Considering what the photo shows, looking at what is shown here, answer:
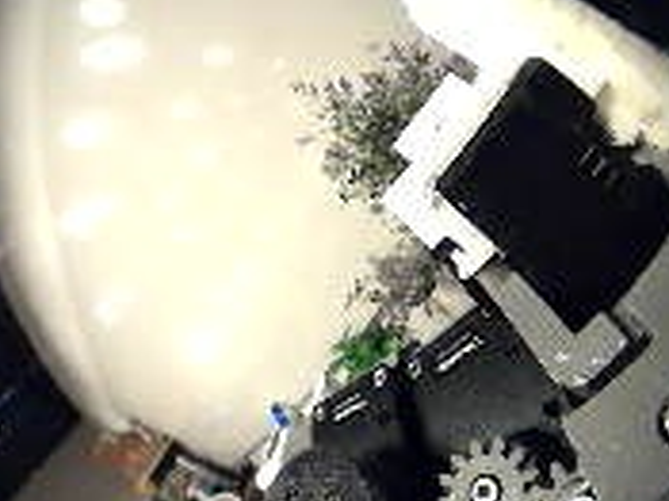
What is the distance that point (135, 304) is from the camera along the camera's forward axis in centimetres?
99.1

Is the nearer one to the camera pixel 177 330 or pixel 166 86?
pixel 166 86

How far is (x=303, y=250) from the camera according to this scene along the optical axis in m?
0.675

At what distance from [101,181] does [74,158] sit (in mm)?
166

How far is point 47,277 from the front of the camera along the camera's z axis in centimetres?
121.3

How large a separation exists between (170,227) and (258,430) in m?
1.095

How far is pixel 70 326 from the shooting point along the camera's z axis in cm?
141.5

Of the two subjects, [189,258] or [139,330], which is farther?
[139,330]

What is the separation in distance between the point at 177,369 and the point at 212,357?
30.2cm

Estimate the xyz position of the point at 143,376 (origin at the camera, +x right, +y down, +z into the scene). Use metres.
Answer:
(-1.021, 0.744, 1.340)

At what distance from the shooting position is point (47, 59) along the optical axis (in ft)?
1.755

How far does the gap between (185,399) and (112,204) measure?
1.082 meters

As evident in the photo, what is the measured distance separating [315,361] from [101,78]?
1.051 metres

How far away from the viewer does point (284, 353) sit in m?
0.888

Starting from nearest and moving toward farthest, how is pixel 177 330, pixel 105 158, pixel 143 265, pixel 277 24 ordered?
pixel 277 24 < pixel 105 158 < pixel 143 265 < pixel 177 330

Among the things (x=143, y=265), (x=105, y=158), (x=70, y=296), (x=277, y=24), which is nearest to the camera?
(x=277, y=24)

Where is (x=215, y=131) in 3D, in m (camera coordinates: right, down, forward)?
(-0.261, -0.260, 0.569)

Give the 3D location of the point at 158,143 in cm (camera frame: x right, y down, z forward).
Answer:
(-44.5, -26.5, 61.4)

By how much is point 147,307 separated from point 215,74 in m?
0.908

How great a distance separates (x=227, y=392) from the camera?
1.133 meters

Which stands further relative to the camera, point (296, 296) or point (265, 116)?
point (296, 296)

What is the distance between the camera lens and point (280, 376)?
962 mm

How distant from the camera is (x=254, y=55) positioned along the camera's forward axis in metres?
0.465
